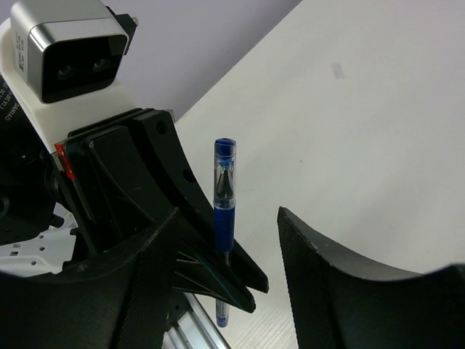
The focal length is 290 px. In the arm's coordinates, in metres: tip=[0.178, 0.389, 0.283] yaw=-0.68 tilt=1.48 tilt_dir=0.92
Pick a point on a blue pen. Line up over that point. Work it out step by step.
Blue pen: at (225, 145)
Going straight down, the gripper lands at: (227, 214)
Gap right in the picture ≈ 0.018 m
Gap up in the picture ≈ 0.008 m
Picture right, in the arm's axes = (cos(yaw), sin(yaw)) = (cos(-0.68), sin(-0.68)) = (0.778, -0.629)
Picture up, in the arm's axes = (-sin(yaw), cos(yaw)) = (0.629, 0.778)
Move = gap right * picture right + gap up * picture up = 0.018 * (0.778, -0.629) + 0.008 * (0.629, 0.778) = (0.019, -0.005) m
Target = tip + move = (0.178, 0.389) + (0.019, -0.005) = (0.197, 0.384) m
Length of the move = sqrt(0.019^2 + (-0.005)^2) = 0.01965 m
Already lined up (within 0.02 m)? 0.01965 < 0.02, so yes
